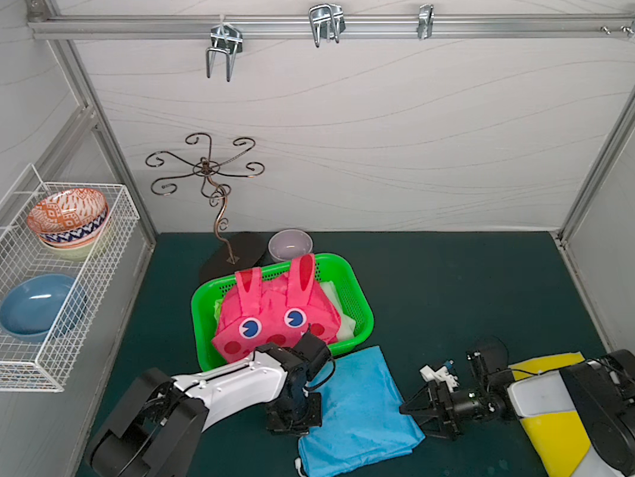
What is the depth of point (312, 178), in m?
1.13
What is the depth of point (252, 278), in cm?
101.0
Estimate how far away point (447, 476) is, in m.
0.83
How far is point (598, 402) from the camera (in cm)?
50.2
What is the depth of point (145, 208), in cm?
117.4
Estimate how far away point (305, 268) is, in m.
1.03
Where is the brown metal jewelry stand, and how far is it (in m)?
(209, 171), 0.923 m
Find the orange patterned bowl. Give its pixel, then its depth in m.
(65, 218), 0.747 m
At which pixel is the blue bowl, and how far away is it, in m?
(29, 307), 0.673 m
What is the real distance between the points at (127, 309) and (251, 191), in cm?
44.4
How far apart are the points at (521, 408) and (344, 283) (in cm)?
48.7
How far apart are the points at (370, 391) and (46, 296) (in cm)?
60.9
